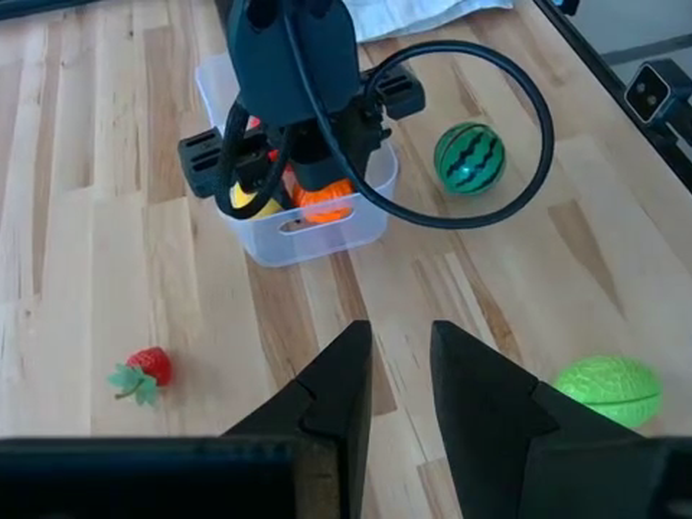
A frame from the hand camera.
Poking the striped green watermelon so it moves away from the image's vertical centre line: left or right side?
A) left
B) right
=> A
Quick one: tapping the strawberry seen at x=140, y=375 to move it farther from the striped green watermelon. right or left side, as seen in the image?
A) right
B) left
=> A
Measuring distance in pixels from the image's bottom edge, which of the striped green watermelon or the strawberry seen at x=140, y=375 is closer?
A) the striped green watermelon
B) the strawberry
=> B
Moving the strawberry seen at x=140, y=375 which way, left or right, would make it less off-centre in the picture?
A) right
B) left
=> A
